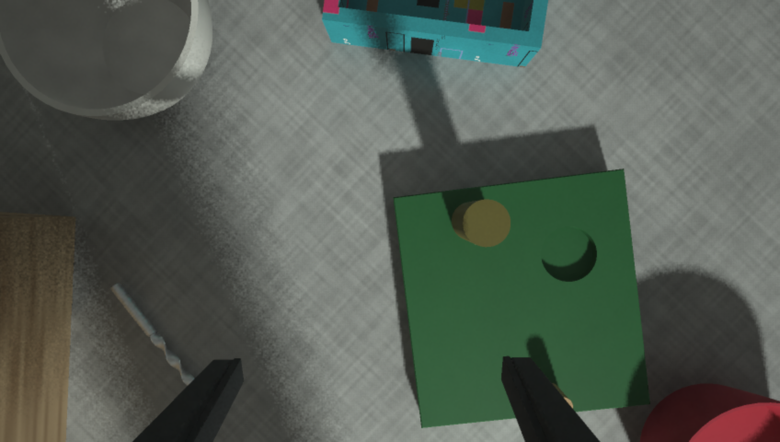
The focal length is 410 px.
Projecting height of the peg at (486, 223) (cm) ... 3.4
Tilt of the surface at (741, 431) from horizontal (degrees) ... 0
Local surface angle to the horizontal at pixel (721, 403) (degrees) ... 81
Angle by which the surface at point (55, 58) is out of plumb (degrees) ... 25
